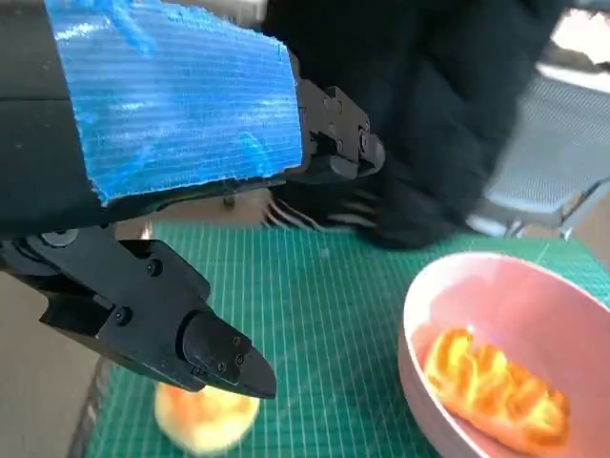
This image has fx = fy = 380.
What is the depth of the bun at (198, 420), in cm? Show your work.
Actual size ≈ 7.0 cm
Opposite edges: (155, 418), (253, 424)
Apparent size = √((253 - 155)² + (424 - 418)²) = 98 px
Distance from the camera = focal length × actual size / apparent size = 380 × 7.0 / 98 = 27.1 cm
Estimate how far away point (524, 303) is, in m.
0.338
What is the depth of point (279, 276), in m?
0.396
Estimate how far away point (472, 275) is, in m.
0.339
